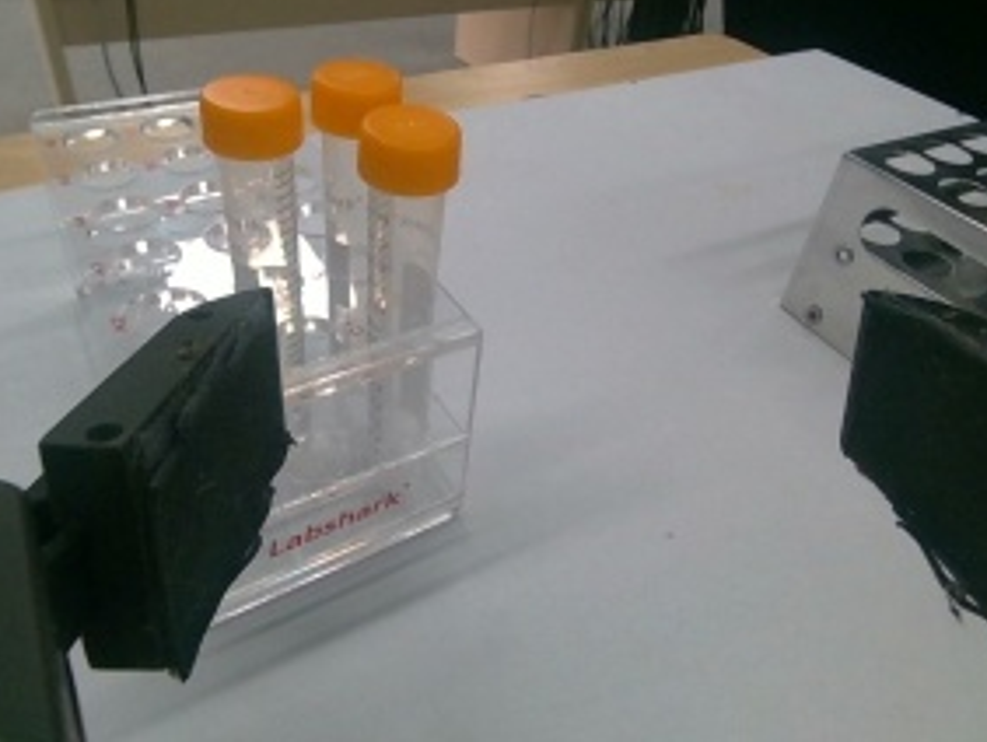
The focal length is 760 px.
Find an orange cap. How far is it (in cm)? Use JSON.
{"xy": [253, 120], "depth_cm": 15.3}
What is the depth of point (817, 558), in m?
0.22
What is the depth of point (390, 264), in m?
0.17
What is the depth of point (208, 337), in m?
0.08
